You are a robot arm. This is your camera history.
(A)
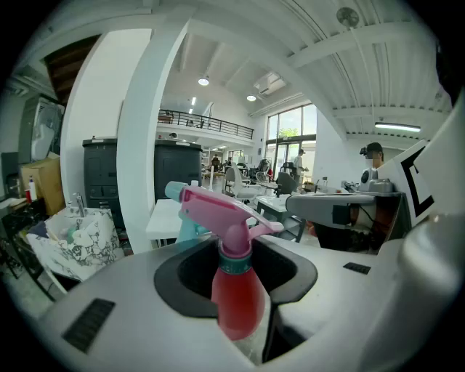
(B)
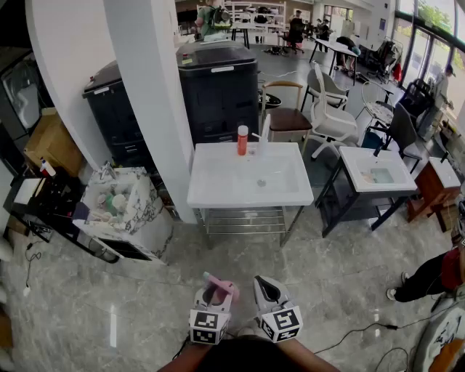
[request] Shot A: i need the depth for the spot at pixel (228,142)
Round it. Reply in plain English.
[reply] 686 cm, roughly.
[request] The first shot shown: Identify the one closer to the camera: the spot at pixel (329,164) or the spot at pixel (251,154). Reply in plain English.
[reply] That would be the spot at pixel (329,164).
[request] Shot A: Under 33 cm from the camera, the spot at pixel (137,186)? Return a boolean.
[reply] False
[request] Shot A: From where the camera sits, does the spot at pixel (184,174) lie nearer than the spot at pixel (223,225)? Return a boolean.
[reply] False
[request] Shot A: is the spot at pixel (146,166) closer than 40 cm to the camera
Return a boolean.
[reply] False
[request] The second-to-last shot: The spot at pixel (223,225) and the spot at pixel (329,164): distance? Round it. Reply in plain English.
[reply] That's roughly 490 cm.
